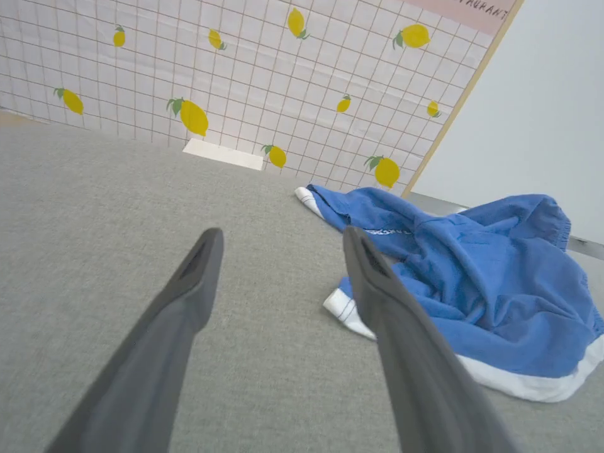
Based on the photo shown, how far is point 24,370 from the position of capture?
0.501 ft

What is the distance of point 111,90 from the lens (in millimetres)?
778

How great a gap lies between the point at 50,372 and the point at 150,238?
0.119 metres

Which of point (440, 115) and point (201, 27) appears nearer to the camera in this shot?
point (201, 27)

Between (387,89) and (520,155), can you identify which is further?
(520,155)

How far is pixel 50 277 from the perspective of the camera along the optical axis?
19.6 cm

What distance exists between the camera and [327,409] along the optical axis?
0.634 feet

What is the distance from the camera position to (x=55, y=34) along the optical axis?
683 mm

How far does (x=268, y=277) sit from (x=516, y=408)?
20.8 cm

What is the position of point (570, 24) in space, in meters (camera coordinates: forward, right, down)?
(0.905, 0.775, -0.582)

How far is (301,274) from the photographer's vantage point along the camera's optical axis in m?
0.271

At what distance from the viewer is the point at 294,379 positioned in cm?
19.9

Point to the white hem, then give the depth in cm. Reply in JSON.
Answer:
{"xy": [530, 384], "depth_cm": 25.2}

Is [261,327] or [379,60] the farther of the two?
[379,60]

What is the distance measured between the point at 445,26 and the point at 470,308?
28.84 inches

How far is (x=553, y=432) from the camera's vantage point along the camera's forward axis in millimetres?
236

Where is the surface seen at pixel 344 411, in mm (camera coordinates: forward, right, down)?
(195, 25, 113)

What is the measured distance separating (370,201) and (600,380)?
0.265 metres
